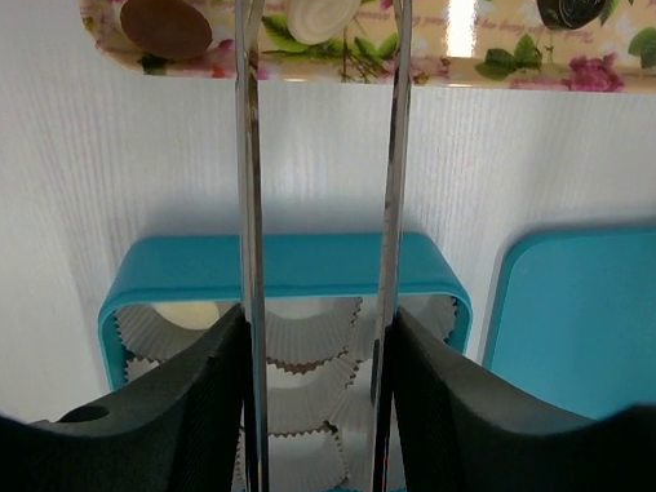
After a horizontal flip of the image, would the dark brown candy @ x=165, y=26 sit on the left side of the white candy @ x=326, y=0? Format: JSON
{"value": "no"}
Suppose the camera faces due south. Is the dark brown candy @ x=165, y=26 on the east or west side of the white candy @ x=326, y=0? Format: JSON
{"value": "east"}
